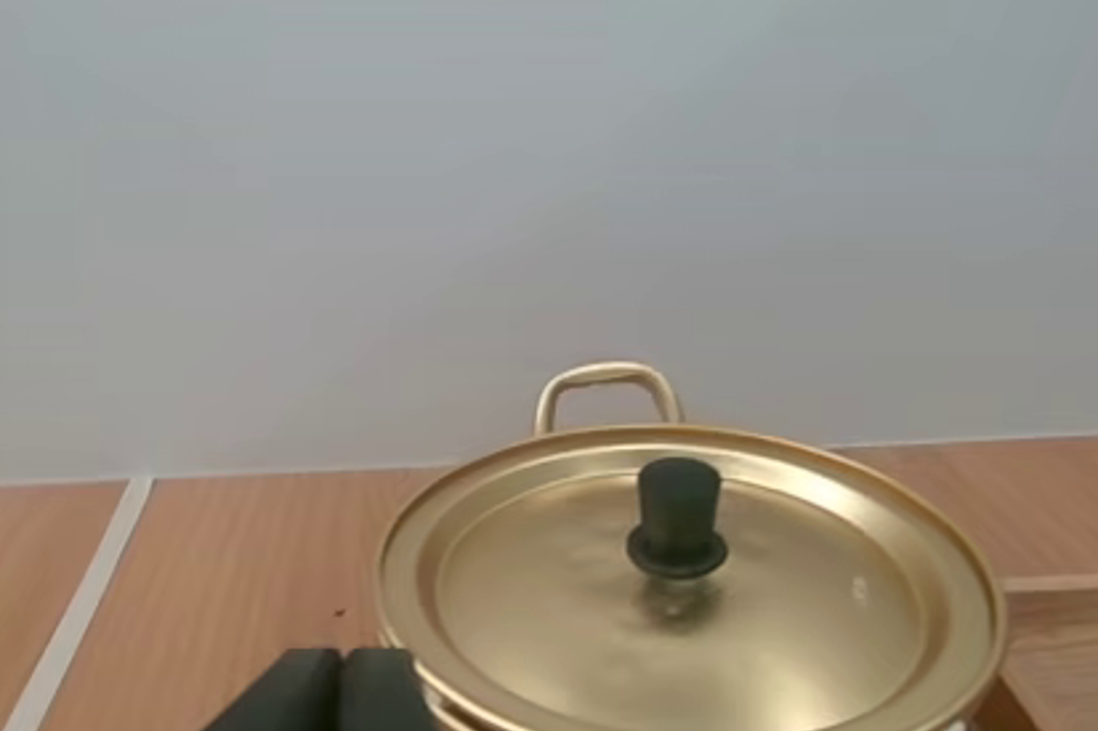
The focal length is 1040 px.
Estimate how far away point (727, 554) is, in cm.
28.8
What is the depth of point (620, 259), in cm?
46.5
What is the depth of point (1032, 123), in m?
0.440
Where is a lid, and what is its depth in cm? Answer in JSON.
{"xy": [655, 596], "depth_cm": 27.7}
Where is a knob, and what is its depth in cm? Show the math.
Position in the image: (671, 543)
Endpoints: (677, 458), (677, 578)
Span in the image = 578 - 458 = 120 px
True span ≈ 3.3 cm
Distance = focal length × true span / span in the image = 1040 × 3.3 / 120 = 28.6 cm
